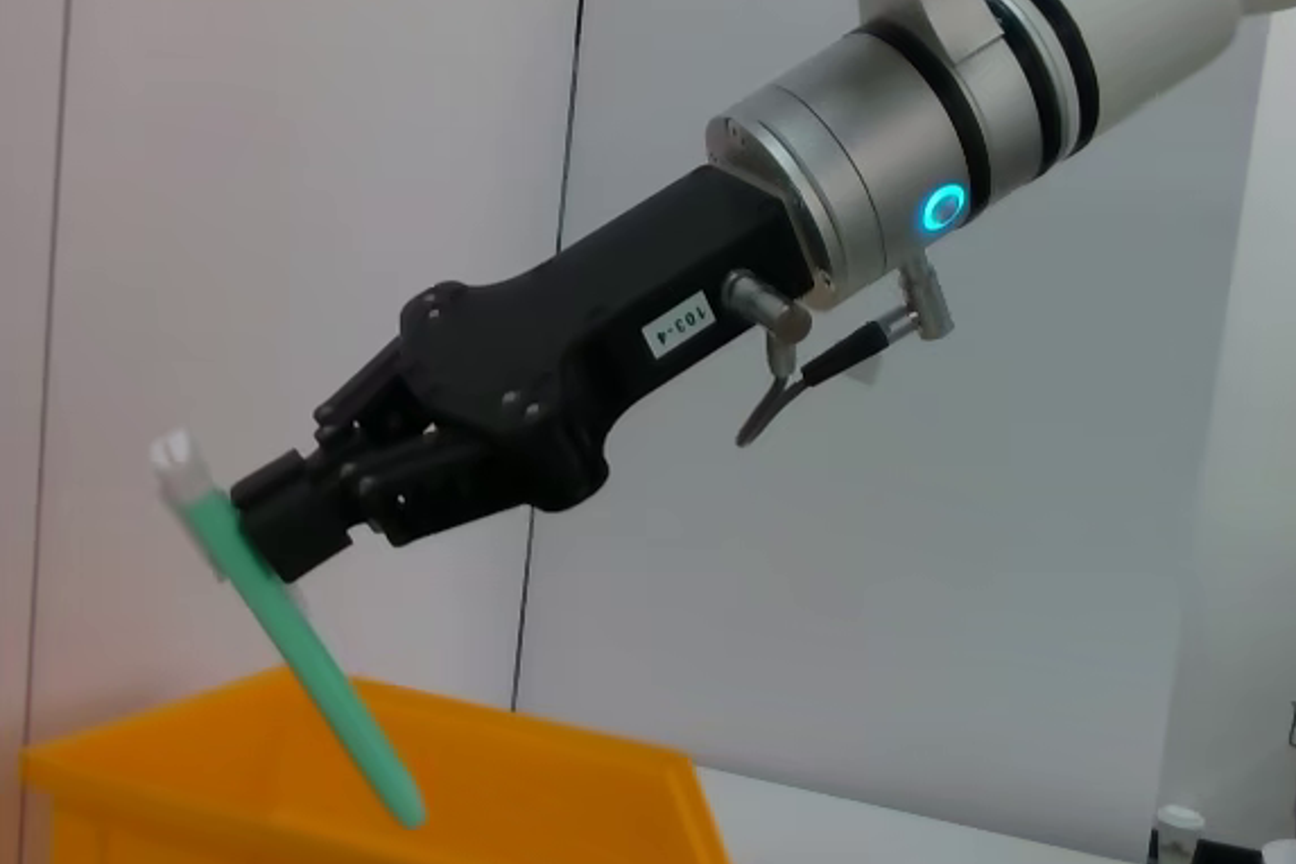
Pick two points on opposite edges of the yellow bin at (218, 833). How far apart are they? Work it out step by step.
Real span ≈ 22.2 cm
Edges: (53, 823), (711, 823)
Span in pixels = 711 − 53 = 658 px
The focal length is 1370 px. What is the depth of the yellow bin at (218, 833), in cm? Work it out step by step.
Distance from the camera = focal length × real span / span in pixels = 1370 × 22.2 / 658 = 46.2 cm
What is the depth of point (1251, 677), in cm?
249.6
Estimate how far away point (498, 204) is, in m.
0.788
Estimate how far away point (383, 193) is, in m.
0.677
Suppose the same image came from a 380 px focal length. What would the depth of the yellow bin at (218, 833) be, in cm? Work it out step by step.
Distance from the camera = focal length × real span / span in pixels = 380 × 22.2 / 658 = 12.8 cm
